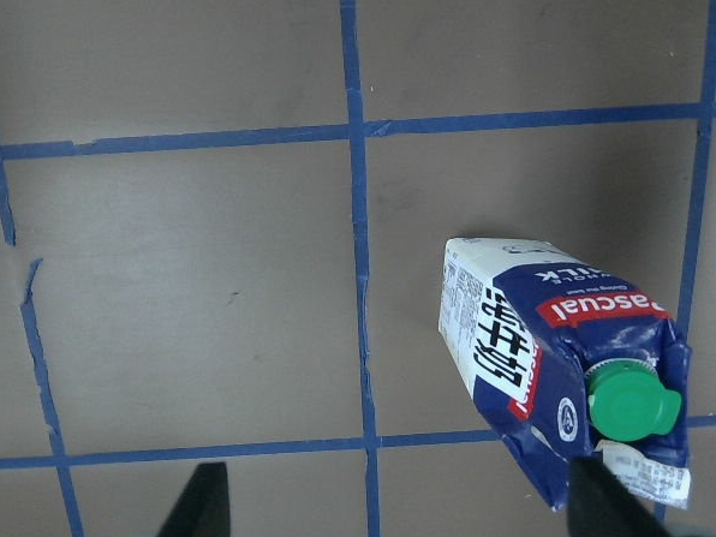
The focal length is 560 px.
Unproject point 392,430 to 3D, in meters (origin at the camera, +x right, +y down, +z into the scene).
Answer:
(0.027, 0.127, 0.434)

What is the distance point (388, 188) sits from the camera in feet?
1.256

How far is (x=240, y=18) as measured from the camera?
35.1 centimetres

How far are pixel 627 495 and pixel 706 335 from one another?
360 millimetres

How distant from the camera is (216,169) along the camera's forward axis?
37.7 centimetres

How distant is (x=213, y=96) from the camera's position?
36.4cm

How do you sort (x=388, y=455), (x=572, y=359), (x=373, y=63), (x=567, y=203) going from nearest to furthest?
(x=572, y=359) < (x=373, y=63) < (x=567, y=203) < (x=388, y=455)

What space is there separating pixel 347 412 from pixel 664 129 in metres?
0.304

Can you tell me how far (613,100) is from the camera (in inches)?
14.56

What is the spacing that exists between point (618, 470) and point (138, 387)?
1.099 feet

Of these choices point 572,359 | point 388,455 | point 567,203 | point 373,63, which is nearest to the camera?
point 572,359

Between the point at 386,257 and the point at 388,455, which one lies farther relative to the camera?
the point at 388,455

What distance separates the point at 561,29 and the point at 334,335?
10.18 inches

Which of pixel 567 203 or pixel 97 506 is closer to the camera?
pixel 567 203

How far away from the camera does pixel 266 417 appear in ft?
1.408

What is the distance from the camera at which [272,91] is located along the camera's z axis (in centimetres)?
36.4

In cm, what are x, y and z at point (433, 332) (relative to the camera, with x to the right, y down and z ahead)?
(5.6, 4.7, 41.3)

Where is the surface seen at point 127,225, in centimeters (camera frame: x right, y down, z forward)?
(-16.0, -3.0, 38.6)

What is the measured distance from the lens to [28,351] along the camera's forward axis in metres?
0.410

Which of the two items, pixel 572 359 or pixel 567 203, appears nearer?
pixel 572 359

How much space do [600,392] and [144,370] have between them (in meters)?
0.324

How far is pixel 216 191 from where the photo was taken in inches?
15.00

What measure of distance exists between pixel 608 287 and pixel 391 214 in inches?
6.82
